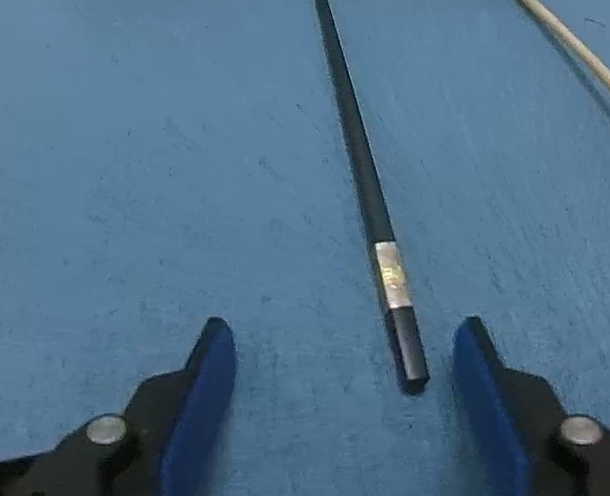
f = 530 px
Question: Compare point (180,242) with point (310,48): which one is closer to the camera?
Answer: point (180,242)

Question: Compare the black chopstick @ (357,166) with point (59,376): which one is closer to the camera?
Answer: point (59,376)

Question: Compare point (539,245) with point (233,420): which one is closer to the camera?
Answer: point (233,420)

